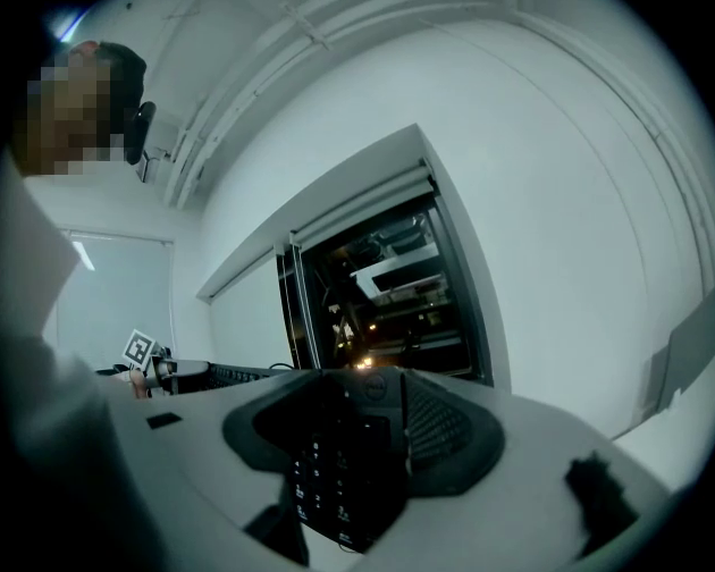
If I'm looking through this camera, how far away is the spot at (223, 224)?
Approx. 107 centimeters.
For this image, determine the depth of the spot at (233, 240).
Approx. 92 centimeters.
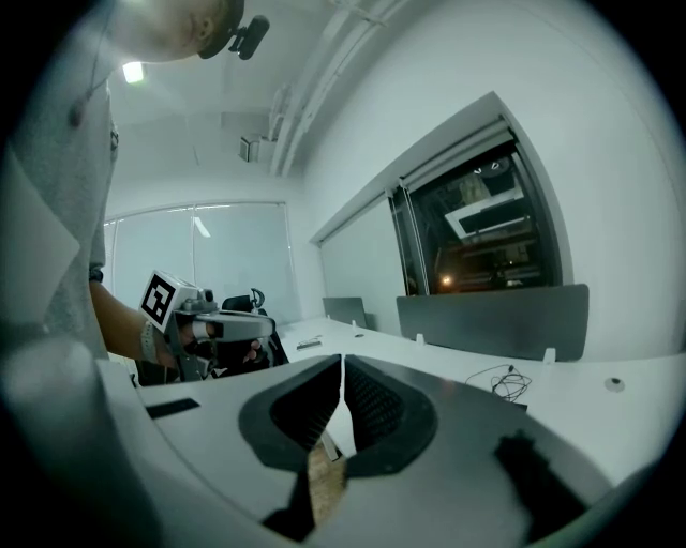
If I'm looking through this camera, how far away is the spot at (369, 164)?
Approx. 100 centimeters.
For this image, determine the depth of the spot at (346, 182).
Approx. 126 centimeters.
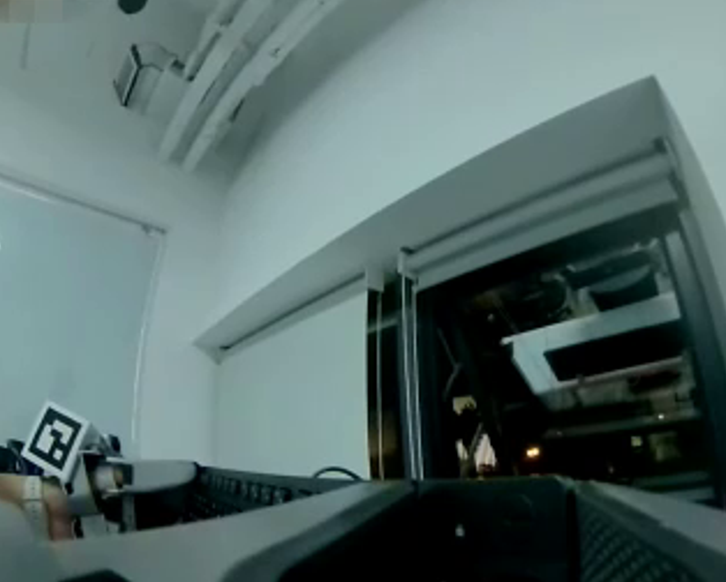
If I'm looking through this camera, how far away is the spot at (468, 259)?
Approx. 87 centimeters.
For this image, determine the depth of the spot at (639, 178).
Approx. 54 centimeters.
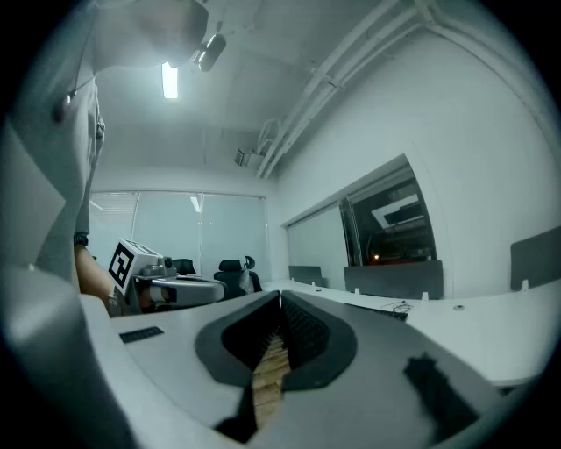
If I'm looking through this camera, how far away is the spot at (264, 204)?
Approx. 262 centimeters.
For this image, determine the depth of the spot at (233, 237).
Approx. 221 centimeters.
